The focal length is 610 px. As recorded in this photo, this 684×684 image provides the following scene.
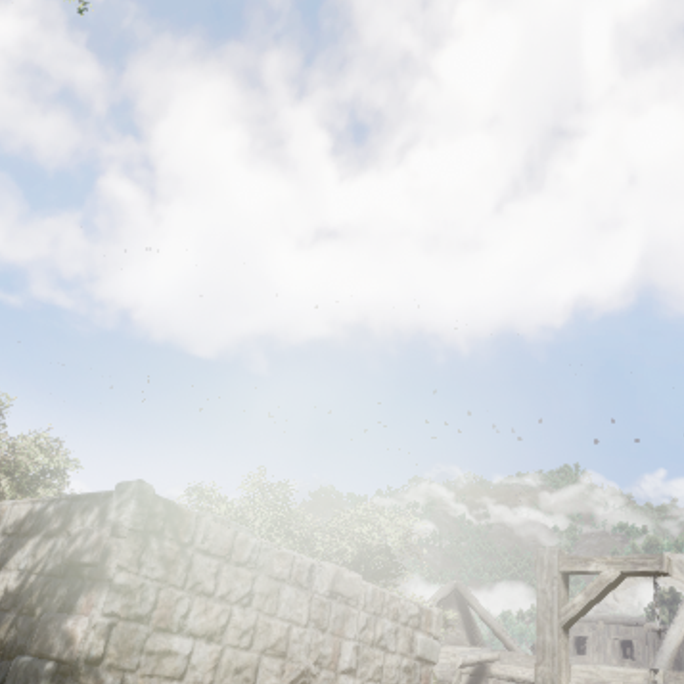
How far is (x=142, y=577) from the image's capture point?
6040mm

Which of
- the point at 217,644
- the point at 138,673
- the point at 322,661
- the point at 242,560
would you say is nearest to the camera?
the point at 138,673

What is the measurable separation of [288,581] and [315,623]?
0.72 meters

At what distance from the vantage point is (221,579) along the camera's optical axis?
6.77 m

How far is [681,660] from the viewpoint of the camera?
3115cm

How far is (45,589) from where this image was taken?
6.35 metres

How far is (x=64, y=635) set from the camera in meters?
5.63

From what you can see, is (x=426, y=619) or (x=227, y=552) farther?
(x=426, y=619)

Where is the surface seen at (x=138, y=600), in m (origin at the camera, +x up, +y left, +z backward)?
(-2.56, 2.01, -5.96)

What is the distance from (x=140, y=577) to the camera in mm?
6024

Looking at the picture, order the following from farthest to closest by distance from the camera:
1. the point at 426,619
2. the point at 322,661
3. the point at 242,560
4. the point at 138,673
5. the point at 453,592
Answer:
1. the point at 453,592
2. the point at 426,619
3. the point at 322,661
4. the point at 242,560
5. the point at 138,673

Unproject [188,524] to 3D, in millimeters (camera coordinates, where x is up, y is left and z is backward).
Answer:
(-1990, 1677, -6590)

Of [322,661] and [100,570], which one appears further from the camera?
[322,661]

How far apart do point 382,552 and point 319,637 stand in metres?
8.75

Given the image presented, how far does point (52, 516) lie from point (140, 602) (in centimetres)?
183

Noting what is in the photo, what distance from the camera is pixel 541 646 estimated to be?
7266mm

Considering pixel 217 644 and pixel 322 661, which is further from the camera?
pixel 322 661

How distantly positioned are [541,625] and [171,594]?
14.3ft

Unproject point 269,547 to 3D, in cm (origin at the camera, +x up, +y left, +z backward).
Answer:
(-251, 90, -741)

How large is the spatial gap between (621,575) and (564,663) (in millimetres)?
1227

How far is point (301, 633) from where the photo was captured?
754 centimetres

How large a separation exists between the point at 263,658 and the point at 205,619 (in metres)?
0.99

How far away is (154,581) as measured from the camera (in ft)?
20.1
